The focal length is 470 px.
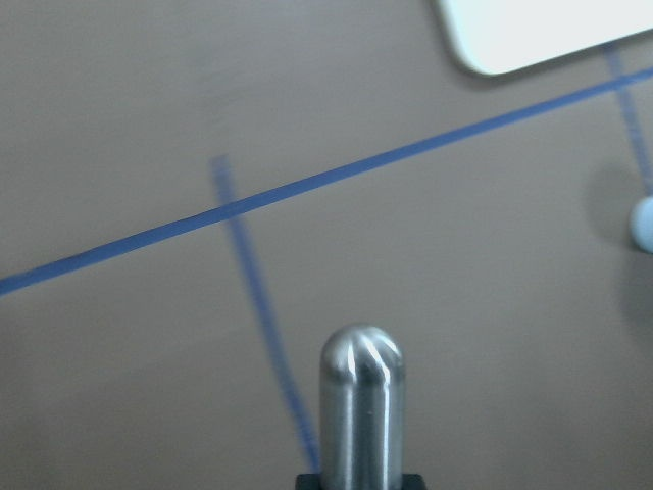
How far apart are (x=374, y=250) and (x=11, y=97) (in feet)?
0.907

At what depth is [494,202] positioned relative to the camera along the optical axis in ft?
1.389

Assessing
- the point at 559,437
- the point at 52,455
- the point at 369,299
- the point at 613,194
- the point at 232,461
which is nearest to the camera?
the point at 52,455

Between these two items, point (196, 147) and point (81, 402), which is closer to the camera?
point (81, 402)

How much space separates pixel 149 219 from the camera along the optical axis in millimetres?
332

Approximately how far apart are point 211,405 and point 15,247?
6.51 inches

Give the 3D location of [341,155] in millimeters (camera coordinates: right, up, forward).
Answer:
(12, 74, 381)

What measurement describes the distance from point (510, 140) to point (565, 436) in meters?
0.271

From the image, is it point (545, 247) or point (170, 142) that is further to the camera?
point (545, 247)

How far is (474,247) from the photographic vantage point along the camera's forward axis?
41.3 centimetres

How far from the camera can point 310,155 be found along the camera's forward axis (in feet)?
1.225

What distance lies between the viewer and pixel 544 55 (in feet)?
1.485

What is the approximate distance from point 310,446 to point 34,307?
21.2cm

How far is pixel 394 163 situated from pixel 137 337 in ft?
0.781

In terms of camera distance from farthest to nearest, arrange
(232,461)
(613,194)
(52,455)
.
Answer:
(613,194) → (232,461) → (52,455)

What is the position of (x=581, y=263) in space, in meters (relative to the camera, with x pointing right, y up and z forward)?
(0.240, -0.015, 0.448)

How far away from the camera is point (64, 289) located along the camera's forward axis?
1.019 ft

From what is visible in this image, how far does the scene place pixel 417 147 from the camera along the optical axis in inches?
15.87

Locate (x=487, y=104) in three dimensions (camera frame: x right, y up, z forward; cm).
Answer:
(14.5, 13.0, 43.0)

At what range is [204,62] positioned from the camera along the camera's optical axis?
35.5 cm

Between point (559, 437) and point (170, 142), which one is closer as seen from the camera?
point (170, 142)

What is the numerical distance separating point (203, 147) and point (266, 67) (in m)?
0.082

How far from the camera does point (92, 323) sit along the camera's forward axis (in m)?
0.314
